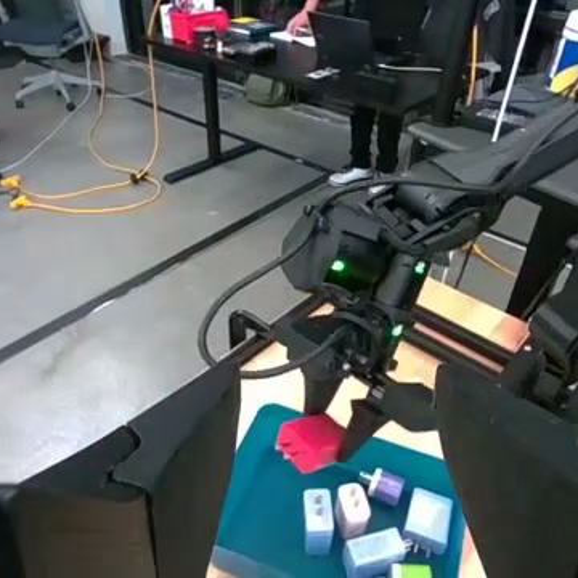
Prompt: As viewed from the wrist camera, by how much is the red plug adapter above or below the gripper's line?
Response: Down: 25.9 centimeters

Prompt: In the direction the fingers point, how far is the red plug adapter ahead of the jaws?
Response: 34.4 centimeters

